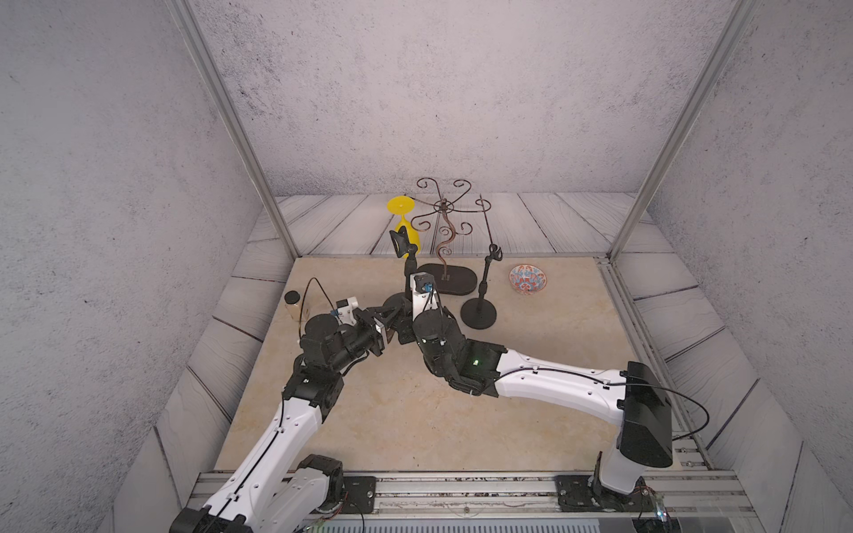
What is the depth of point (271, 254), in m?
1.11
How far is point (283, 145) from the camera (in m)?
0.95
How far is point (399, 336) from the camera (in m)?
0.64
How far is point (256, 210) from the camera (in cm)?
102.9
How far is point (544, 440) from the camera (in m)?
0.82
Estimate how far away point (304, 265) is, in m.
1.23
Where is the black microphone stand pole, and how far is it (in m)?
(493, 250), 0.924 m
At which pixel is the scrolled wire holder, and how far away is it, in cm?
(445, 208), 92.0 cm
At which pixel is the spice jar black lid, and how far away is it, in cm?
(292, 296), 100.1 cm
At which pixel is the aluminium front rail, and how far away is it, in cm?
(399, 495), 75.7 cm
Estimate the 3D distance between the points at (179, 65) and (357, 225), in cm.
59.2
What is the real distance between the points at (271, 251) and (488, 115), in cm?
80.5
